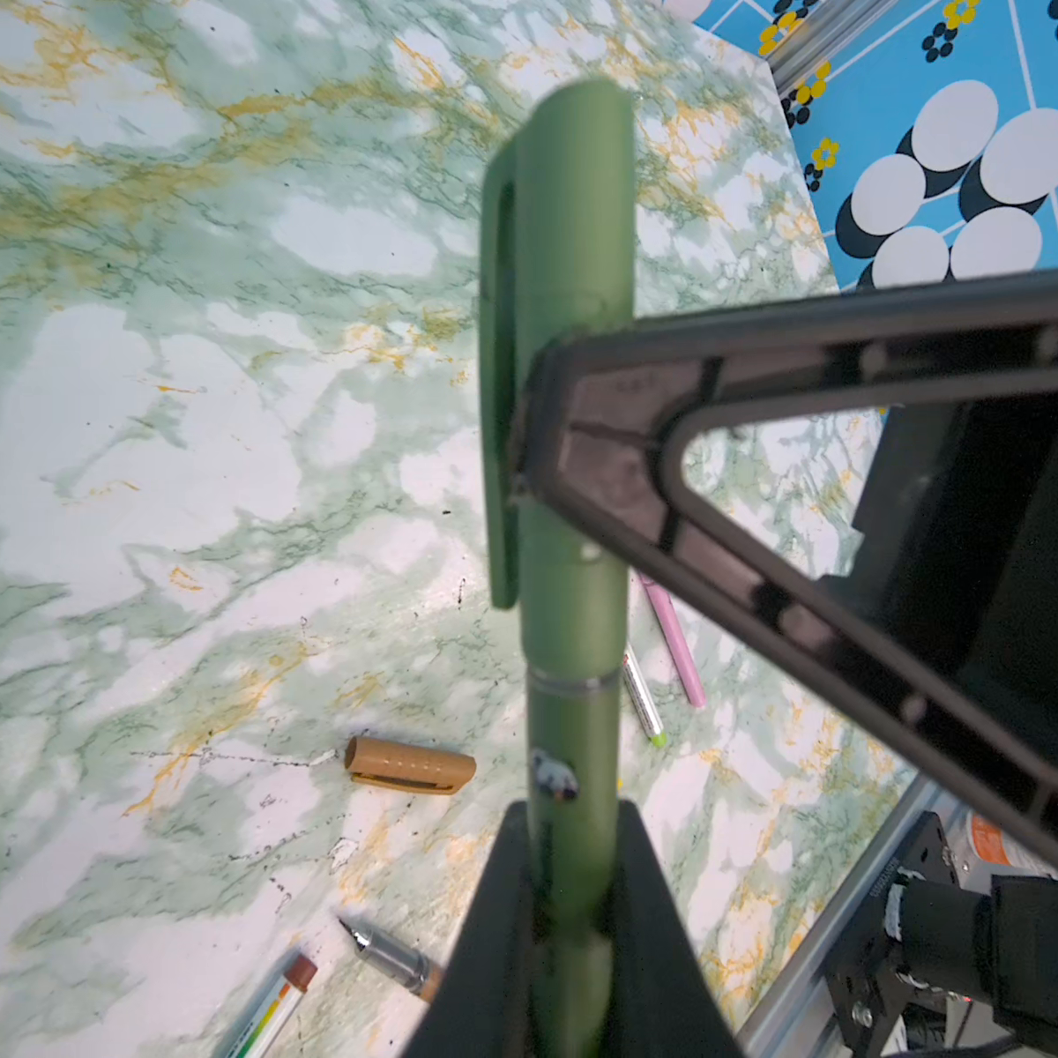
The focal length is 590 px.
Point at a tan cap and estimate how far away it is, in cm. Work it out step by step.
Position in the image: (417, 769)
Opposite edges: (345, 756), (469, 779)
Size in the image = √((469 - 345)² + (779 - 756)²) = 126 px
Real size ≈ 5.6 cm
Depth = focal length · real size / size in the image = 590 · 5.6 / 126 = 26.2 cm
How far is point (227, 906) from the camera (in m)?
0.213
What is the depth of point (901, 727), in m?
0.061
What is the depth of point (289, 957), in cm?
22.1
